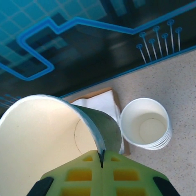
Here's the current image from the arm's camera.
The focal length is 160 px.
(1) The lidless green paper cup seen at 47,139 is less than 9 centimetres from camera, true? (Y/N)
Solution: N
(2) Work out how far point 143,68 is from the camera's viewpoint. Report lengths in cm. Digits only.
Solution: 54.1
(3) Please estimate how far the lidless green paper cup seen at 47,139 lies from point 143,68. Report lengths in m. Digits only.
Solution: 0.460
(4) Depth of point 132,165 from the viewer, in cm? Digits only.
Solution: 7.0
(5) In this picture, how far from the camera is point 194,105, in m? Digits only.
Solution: 0.427
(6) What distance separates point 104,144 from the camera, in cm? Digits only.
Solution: 9.3
